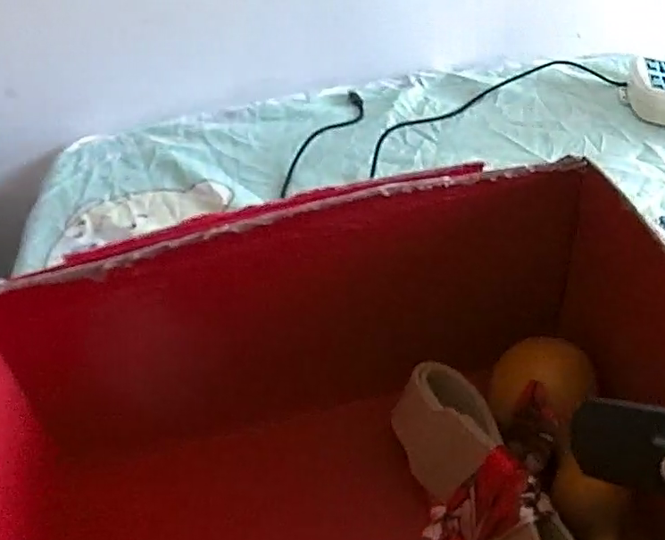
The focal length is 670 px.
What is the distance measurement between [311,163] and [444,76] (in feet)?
0.66

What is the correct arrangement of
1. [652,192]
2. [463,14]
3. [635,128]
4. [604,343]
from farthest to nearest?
[463,14], [635,128], [652,192], [604,343]

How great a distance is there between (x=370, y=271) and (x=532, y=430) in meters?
0.10

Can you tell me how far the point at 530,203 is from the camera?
0.30m

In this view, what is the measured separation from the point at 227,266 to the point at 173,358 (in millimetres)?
59

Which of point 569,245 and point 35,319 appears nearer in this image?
point 35,319

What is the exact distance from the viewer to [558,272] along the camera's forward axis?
0.33 m

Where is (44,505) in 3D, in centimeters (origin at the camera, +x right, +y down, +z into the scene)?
(-14.1, 11.3, 28.9)

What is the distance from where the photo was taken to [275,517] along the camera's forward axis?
12.23 inches

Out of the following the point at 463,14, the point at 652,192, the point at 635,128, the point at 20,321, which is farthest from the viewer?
the point at 463,14

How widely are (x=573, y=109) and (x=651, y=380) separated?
0.39 meters

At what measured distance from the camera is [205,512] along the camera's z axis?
31.5 cm

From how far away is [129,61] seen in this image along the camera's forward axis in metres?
0.60

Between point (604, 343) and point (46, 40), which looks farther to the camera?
point (46, 40)

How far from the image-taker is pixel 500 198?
297mm

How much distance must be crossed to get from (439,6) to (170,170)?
311 mm

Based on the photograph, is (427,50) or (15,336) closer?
(15,336)

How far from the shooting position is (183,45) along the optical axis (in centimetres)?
60.6

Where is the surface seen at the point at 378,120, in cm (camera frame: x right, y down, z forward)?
(4.5, -13.7, 59.9)

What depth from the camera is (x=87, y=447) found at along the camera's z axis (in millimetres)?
339

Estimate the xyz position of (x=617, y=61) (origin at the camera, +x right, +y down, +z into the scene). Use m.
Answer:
(0.315, -0.239, 0.661)

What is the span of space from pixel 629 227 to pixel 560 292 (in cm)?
8.1

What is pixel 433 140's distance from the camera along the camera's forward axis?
1.855 ft
